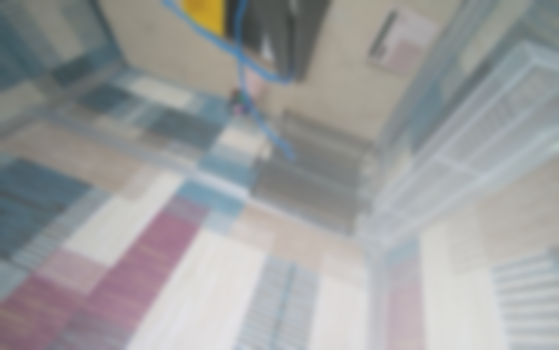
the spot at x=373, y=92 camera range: 64 centimeters
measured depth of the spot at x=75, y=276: 45 centimeters
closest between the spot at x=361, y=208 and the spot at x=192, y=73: the spot at x=361, y=208
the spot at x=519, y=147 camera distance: 26 centimeters
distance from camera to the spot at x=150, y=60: 82 centimeters
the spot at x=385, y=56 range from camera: 54 centimeters
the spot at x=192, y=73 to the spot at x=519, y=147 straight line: 96 centimeters
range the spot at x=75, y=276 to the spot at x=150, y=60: 77 centimeters
